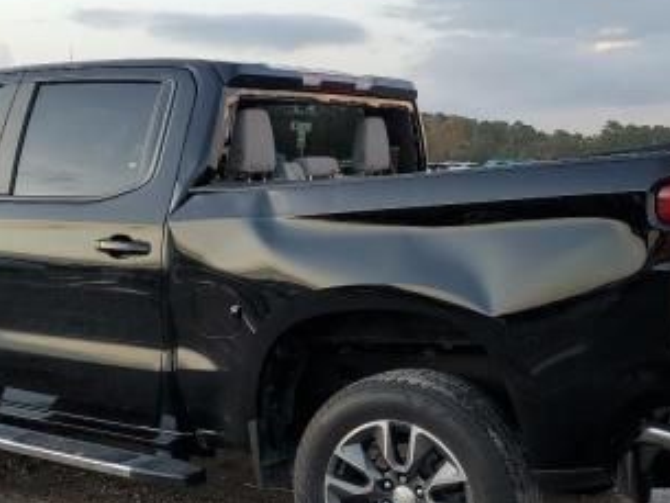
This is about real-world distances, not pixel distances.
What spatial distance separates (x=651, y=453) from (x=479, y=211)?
976mm

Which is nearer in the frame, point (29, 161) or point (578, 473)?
point (578, 473)

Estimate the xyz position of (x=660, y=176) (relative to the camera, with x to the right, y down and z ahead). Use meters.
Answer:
(0.97, -0.22, 3.46)

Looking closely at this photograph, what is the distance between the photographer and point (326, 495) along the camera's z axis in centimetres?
397

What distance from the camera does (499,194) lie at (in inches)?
145

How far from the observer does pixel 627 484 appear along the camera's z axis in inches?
148

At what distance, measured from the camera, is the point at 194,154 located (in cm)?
446

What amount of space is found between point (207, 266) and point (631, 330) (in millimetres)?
1585

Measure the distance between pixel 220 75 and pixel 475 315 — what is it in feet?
5.07

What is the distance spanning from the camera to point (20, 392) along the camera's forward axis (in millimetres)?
4888

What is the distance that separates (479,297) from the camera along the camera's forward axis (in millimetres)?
3694

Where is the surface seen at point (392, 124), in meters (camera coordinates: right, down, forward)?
(0.28, -0.63, 5.76)

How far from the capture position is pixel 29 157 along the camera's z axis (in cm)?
496

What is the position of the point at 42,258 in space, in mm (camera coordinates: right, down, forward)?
(-1215, 28, 4708)

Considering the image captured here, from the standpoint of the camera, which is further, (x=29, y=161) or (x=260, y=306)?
(x=29, y=161)

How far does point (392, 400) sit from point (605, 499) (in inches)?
75.3

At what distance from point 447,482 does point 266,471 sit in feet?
2.75

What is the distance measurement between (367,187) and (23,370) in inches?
72.9

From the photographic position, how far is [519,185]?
3.65 metres

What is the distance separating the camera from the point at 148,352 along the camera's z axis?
4449mm
